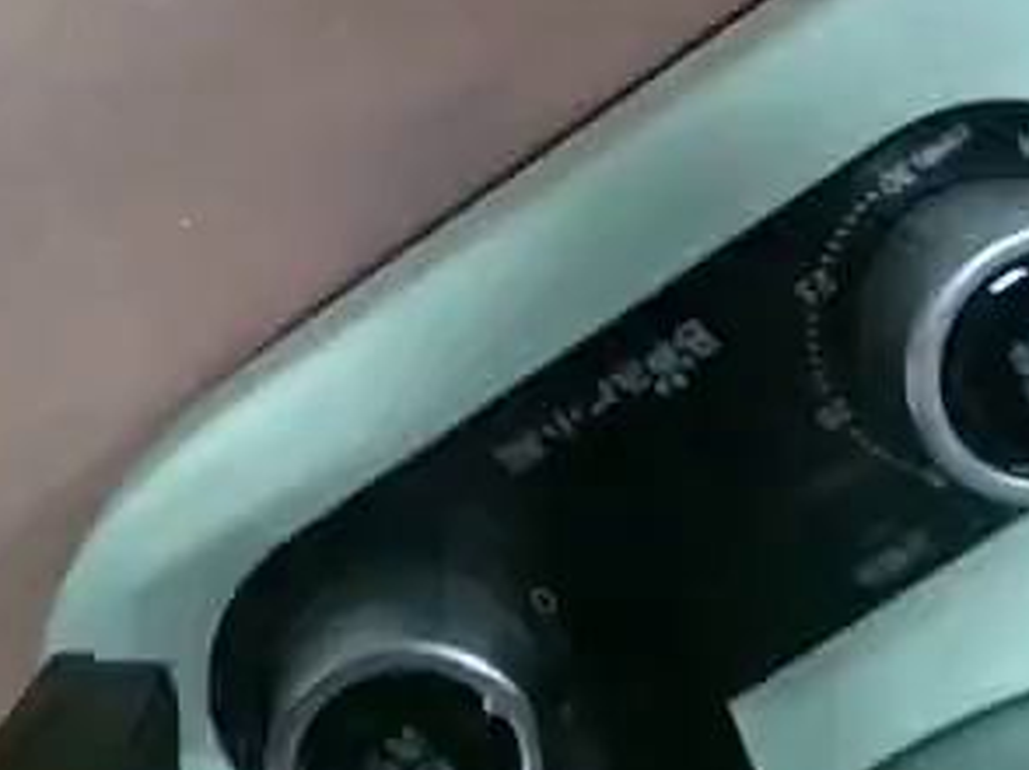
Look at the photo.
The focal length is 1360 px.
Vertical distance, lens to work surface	209 mm.
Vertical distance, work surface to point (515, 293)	55 mm.
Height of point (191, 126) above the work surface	0 mm.
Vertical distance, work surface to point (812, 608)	56 mm.
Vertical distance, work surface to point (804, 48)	55 mm.
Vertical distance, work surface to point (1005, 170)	57 mm.
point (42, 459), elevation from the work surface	0 mm.
